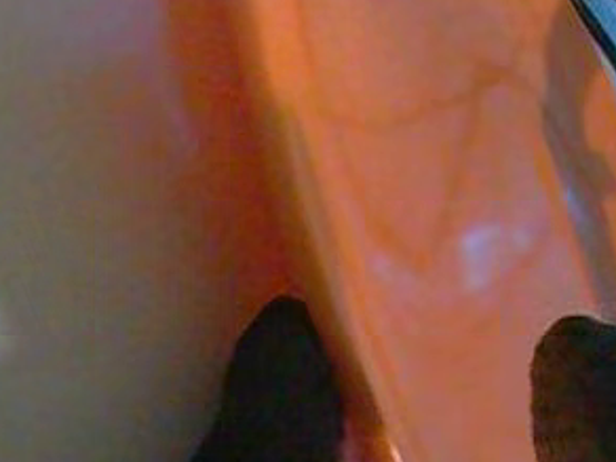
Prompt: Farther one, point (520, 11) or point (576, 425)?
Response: point (520, 11)

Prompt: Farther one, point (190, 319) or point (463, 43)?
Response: point (463, 43)

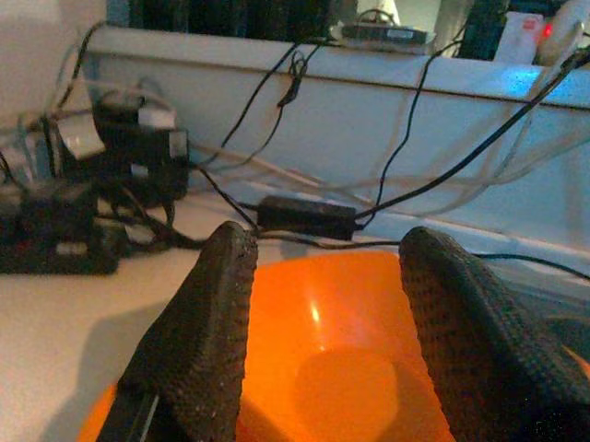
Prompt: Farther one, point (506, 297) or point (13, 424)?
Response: point (13, 424)

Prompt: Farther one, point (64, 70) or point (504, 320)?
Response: point (64, 70)

